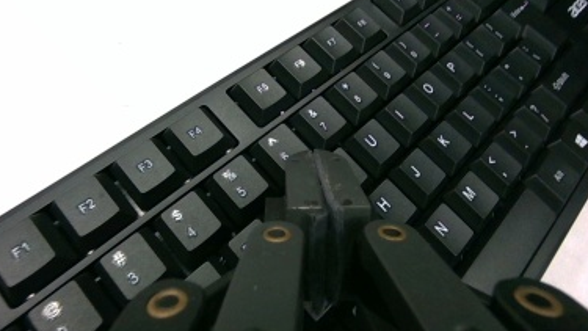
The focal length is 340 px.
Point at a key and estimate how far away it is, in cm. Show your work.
Pixel: (27, 254)
Opposite edges: (8, 231), (46, 285)
Span in pixels = √((46 − 8)² + (285 − 231)²) = 66 px
Physical span ≈ 1.8 cm
Depth = focal length × physical span ÷ span in pixels = 340 × 1.8 ÷ 66 = 9.3 cm
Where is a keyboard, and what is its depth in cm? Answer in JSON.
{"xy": [461, 46], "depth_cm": 15.2}
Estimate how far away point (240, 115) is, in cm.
12.1
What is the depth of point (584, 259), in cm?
14.0
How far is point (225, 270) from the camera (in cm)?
9.8
